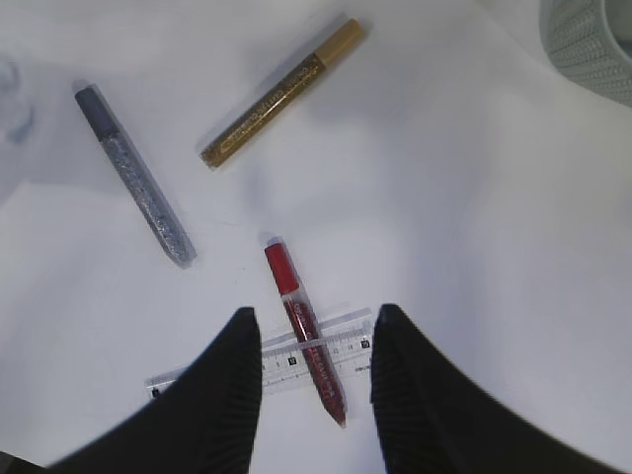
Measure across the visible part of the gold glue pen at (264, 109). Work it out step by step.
Physical size ≈ 12.9 cm
Opposite edges: (206, 162), (359, 25)
Size in the image = √((359 - 206)² + (162 - 25)²) = 205 px
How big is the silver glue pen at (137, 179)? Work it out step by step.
Physical size ≈ 13.1 cm
Opposite edges: (83, 88), (189, 265)
Size in the image = √((189 - 83)² + (265 - 88)²) = 206 px
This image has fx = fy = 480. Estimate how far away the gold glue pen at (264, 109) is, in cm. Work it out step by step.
Depth = focal length · physical size / size in the image = 480 · 12.9 / 205 = 30.2 cm
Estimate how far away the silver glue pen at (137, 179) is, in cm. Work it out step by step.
Depth = focal length · physical size / size in the image = 480 · 13.1 / 206 = 30.5 cm
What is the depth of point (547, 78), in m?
0.309
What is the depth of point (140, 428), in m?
0.070
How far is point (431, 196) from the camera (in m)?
0.319
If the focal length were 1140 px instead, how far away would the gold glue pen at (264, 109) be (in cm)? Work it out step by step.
Depth = focal length · physical size / size in the image = 1140 · 12.9 / 205 = 71.7 cm
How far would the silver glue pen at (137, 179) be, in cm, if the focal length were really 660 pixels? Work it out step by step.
Depth = focal length · physical size / size in the image = 660 · 13.1 / 206 = 42.0 cm
